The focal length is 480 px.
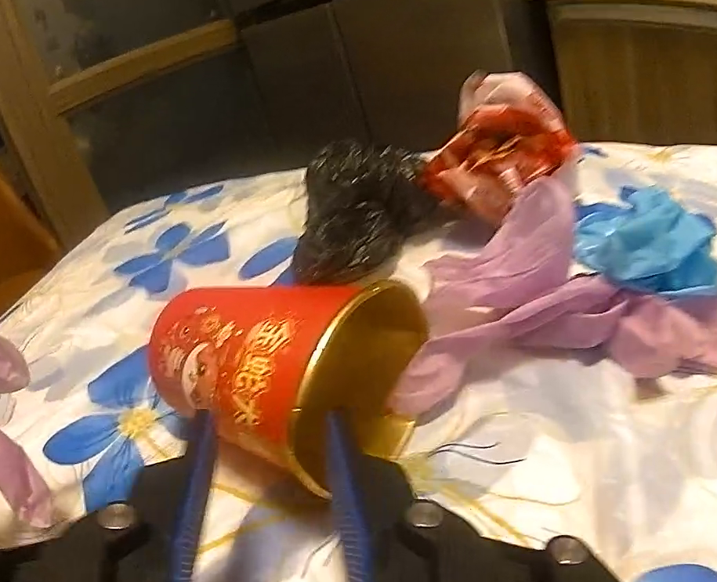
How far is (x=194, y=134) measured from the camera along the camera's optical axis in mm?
1145

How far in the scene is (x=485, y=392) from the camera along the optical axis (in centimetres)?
17.3

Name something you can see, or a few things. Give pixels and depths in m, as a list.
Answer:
- blue bag (649, 250): 0.158 m
- red wrapper (496, 148): 0.242 m
- flower-print tablecloth (661, 500): 0.118 m
- red paper cup (237, 360): 0.132 m
- black bag (352, 210): 0.249 m

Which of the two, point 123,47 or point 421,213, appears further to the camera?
point 123,47

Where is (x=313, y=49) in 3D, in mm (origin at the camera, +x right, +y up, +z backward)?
(-79, 519, -950)

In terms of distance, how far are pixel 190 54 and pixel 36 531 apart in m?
1.170

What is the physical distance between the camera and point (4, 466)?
110 mm

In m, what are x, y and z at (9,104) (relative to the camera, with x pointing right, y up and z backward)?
(-0.715, 0.412, -0.772)

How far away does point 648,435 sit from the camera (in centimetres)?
13.8

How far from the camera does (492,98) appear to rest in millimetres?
239

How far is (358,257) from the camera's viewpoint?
24.0 centimetres

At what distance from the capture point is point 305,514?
0.145 m

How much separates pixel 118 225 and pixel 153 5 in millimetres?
873

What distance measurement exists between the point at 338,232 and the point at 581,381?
0.141 metres

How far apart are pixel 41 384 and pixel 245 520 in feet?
0.535

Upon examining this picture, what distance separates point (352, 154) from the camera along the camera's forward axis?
0.249 metres

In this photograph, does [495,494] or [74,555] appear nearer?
[74,555]
